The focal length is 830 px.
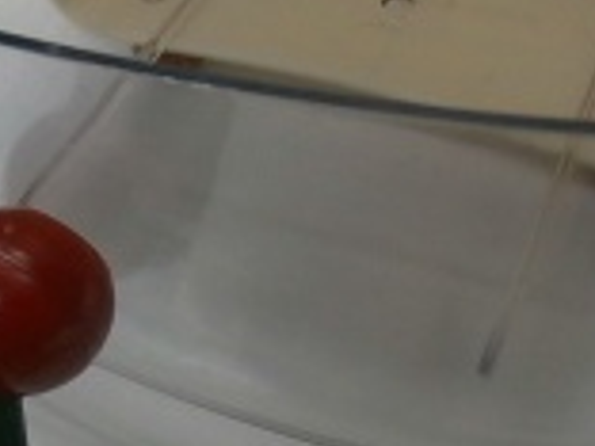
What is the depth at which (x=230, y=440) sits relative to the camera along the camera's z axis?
13.2 cm

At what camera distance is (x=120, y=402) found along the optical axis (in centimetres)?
14.0

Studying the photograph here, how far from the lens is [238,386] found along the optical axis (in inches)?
5.36

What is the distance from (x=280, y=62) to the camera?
17.8cm

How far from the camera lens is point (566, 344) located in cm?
12.1

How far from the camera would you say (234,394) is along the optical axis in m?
0.138

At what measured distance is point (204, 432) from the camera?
0.440 ft

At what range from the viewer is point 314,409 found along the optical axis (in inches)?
5.25

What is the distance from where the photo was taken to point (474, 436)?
0.124 metres
